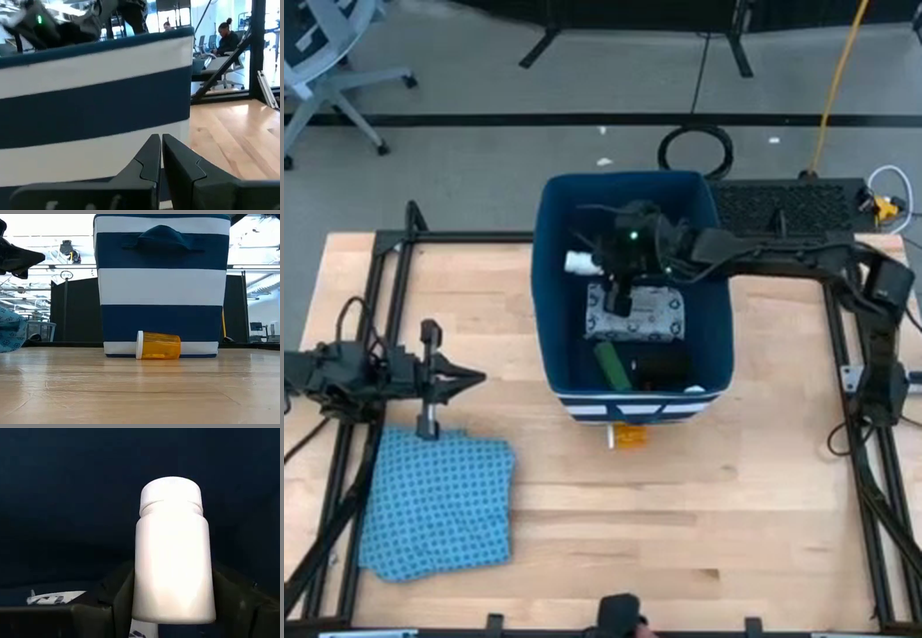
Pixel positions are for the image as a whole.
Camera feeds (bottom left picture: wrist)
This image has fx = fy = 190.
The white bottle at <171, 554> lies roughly 2.5 cm from the fingertips.
